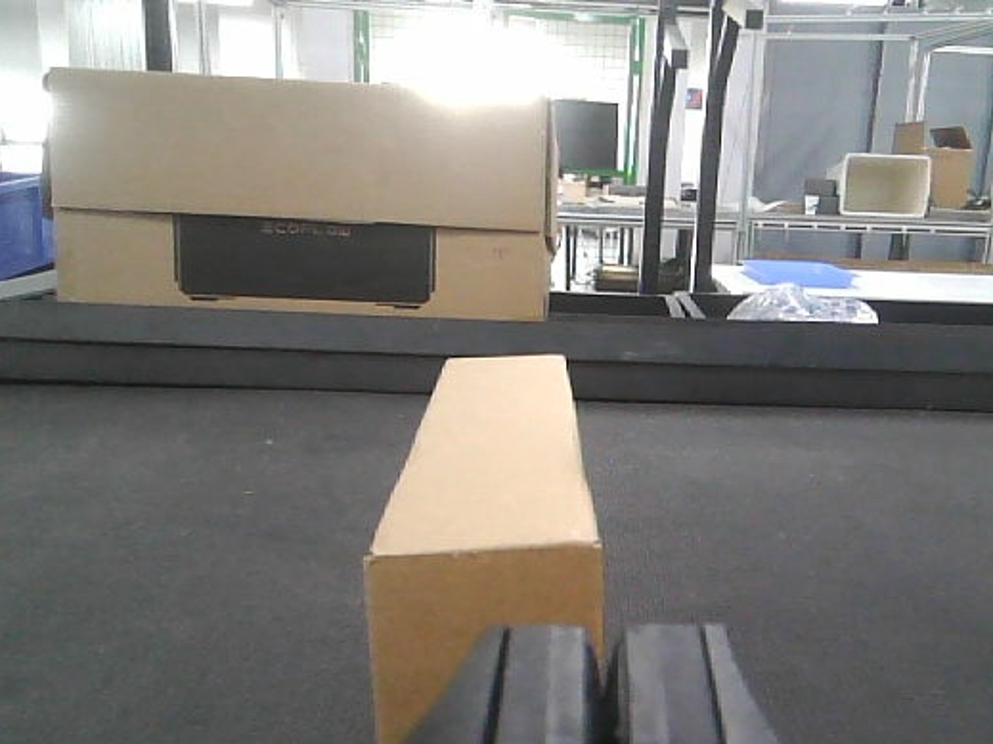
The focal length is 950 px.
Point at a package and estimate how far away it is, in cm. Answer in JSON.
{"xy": [490, 498], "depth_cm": 23.9}
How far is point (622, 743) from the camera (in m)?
0.09
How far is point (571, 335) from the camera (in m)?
0.93
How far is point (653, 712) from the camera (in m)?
0.09
